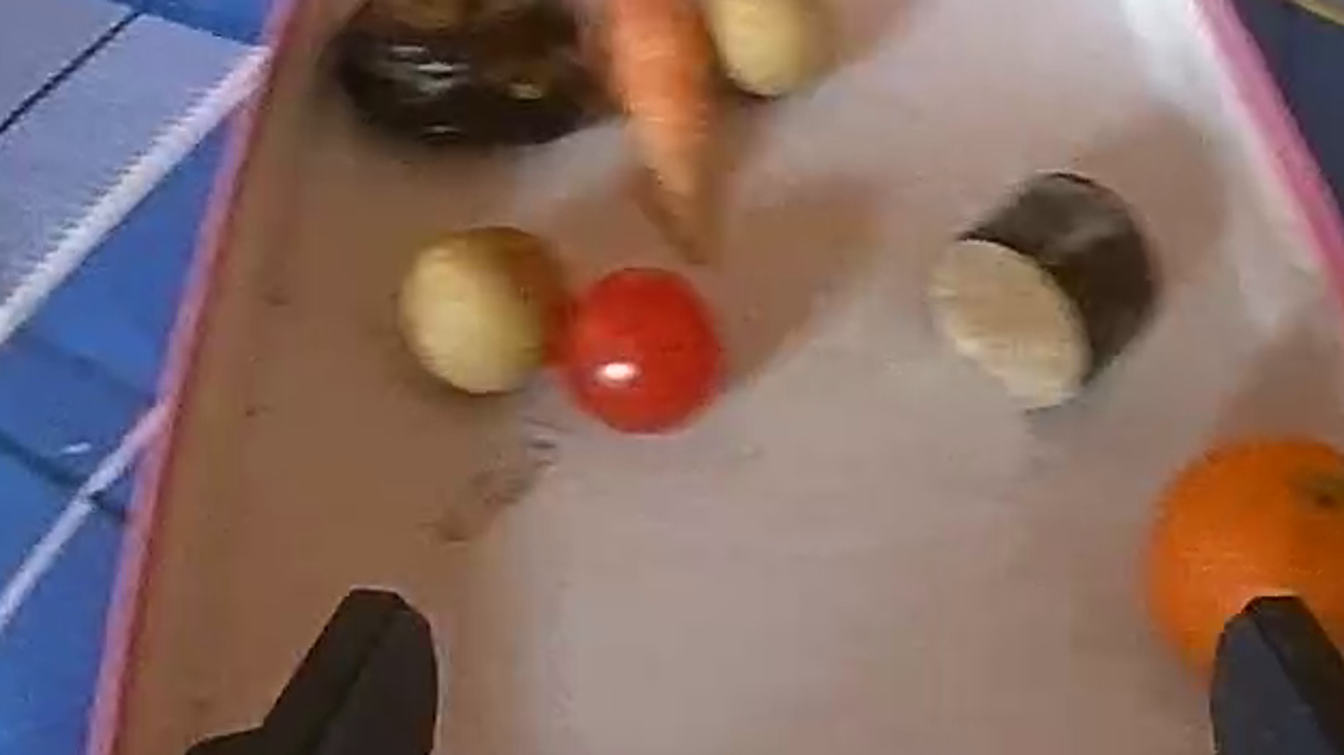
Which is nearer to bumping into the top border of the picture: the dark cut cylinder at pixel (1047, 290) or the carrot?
the carrot
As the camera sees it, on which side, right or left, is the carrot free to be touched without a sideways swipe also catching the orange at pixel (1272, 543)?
left
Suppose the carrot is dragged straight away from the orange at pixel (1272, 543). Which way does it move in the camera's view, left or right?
left
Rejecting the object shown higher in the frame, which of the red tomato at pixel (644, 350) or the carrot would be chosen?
the red tomato
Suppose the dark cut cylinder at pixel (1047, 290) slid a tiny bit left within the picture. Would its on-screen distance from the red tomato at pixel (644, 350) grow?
no
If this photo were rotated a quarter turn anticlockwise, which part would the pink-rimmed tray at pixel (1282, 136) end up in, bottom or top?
top
